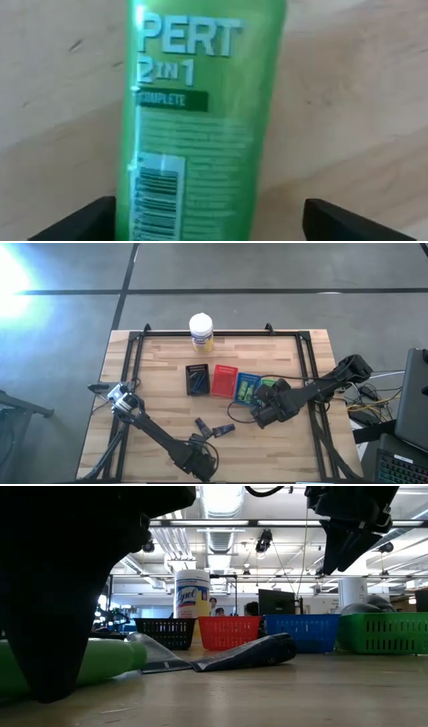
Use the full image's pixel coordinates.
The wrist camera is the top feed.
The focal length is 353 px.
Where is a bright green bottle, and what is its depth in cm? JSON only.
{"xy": [198, 136], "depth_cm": 7.8}
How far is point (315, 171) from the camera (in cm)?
11.2
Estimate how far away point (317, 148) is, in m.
0.109
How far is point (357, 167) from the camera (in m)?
0.113
